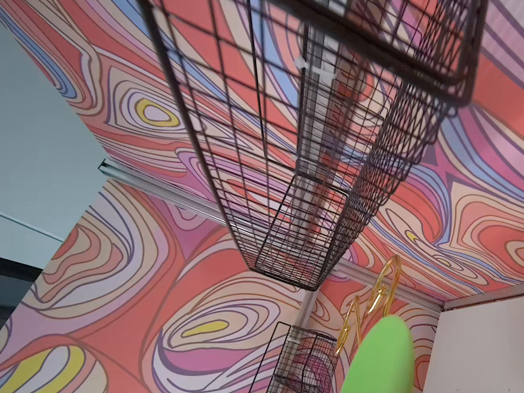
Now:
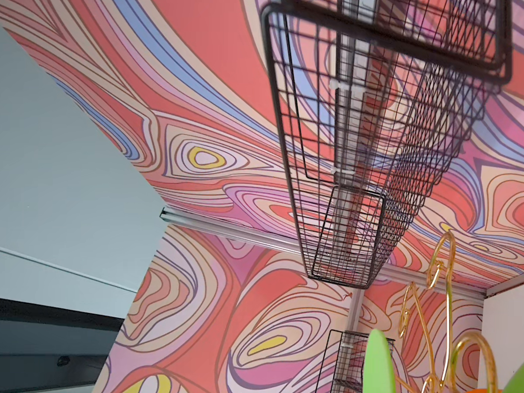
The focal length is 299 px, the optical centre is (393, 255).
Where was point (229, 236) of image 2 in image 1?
[179, 204]
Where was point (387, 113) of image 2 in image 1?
[358, 107]
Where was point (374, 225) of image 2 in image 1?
[336, 219]
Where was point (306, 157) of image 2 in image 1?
[266, 136]
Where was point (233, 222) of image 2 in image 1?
[184, 189]
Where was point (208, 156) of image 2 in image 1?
[159, 112]
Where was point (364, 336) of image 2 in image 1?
[313, 333]
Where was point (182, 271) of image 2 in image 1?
[117, 233]
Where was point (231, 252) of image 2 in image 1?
[179, 221]
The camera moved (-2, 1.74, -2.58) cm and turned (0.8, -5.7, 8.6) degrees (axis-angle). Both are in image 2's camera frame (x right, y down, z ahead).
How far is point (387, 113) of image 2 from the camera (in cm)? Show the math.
Same point in image 1: (358, 107)
Lens distortion: small, but non-square pixels can throw off triangulation
Depth ≈ 38.4 cm
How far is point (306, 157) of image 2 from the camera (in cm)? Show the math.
Same point in image 1: (266, 136)
Lens distortion: small, but non-square pixels can throw off triangulation
Depth ≈ 52.5 cm
